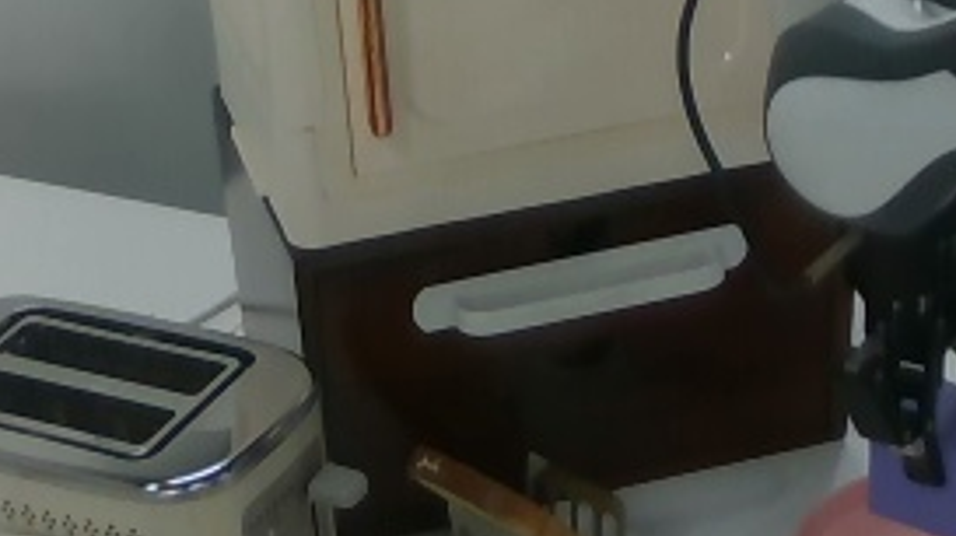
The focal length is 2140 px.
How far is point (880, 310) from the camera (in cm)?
108.7
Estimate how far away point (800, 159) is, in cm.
91.1
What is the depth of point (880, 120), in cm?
87.2
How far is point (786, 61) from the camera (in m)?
0.905
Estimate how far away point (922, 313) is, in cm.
109.6
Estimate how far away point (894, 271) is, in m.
1.068
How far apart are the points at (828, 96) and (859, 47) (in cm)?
2.4
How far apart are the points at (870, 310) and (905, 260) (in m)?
0.040
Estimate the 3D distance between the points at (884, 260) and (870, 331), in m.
0.045
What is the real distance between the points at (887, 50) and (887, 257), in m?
0.219
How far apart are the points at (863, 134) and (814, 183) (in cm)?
4.1
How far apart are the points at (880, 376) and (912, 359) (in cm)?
3.3
